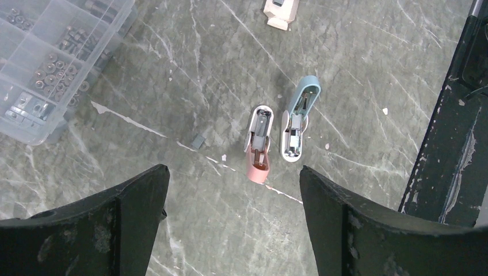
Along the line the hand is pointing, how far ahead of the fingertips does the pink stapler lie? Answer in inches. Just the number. 4.5
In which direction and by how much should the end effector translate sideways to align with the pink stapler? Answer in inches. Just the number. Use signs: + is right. 0.9
